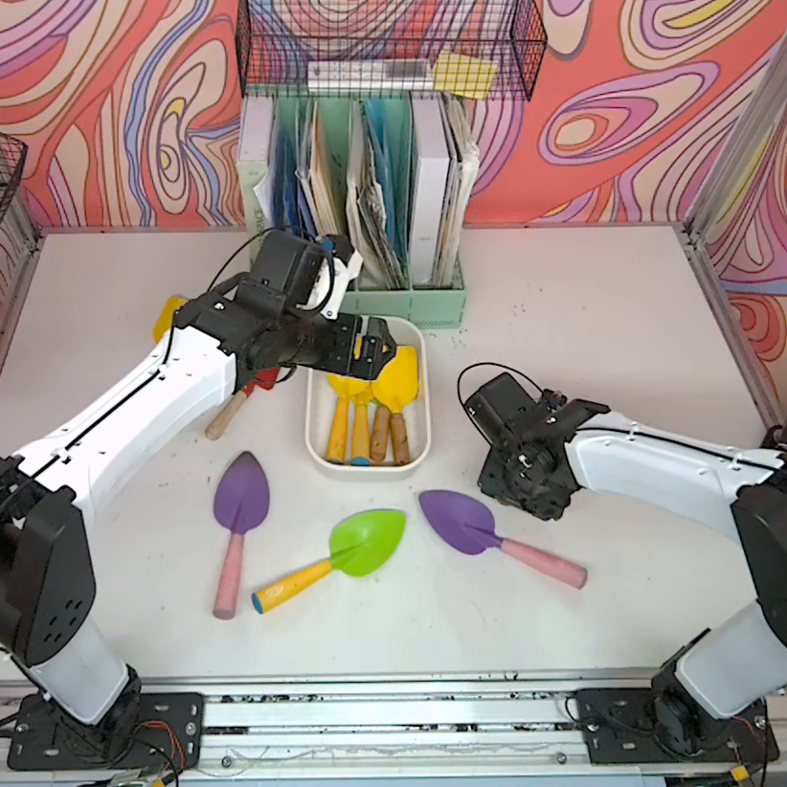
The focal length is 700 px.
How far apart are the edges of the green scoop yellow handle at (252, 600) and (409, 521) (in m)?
0.22
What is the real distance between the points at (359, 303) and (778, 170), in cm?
66.4
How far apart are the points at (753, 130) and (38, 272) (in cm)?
117.2
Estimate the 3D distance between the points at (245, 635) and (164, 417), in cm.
43.1
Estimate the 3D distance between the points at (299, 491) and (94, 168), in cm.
63.6
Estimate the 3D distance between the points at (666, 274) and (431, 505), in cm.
59.9
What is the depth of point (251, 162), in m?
0.94
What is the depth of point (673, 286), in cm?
115.6
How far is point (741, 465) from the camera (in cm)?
51.5
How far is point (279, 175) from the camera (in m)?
0.97
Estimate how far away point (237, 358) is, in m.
0.58
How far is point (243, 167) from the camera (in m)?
0.94
